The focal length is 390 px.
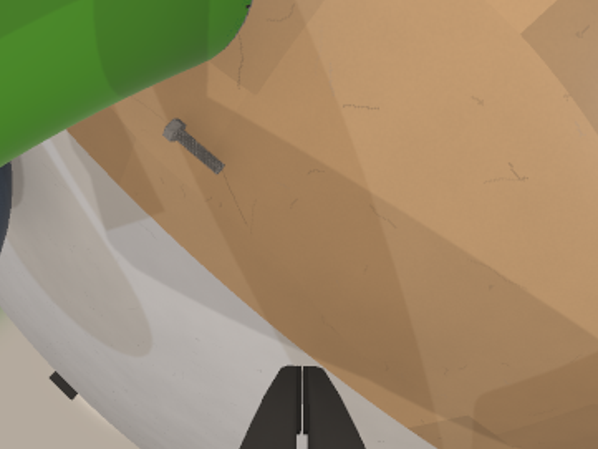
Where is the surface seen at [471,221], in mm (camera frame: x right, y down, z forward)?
(42, 0, 87)

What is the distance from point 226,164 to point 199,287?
0.223 ft

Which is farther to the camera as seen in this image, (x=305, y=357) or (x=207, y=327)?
(x=207, y=327)

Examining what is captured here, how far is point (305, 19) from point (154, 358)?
24.2 centimetres

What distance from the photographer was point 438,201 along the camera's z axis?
0.088 meters

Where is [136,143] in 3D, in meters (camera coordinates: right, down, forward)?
(-0.056, -0.027, 0.122)

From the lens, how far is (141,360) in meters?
0.264

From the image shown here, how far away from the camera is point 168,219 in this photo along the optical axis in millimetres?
139

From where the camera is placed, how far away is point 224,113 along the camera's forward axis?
0.099 metres

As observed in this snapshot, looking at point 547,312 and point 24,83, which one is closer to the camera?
point 24,83

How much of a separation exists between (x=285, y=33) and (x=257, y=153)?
0.034 metres

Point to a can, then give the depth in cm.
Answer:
[24, 15], 3.0 cm

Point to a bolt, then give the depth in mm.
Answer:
(192, 144), 105 mm

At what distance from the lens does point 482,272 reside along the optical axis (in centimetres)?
9.4

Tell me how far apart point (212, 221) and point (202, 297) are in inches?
1.92

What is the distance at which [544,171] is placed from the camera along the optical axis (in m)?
0.072

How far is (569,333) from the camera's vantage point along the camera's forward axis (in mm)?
92

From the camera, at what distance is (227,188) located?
0.378 feet
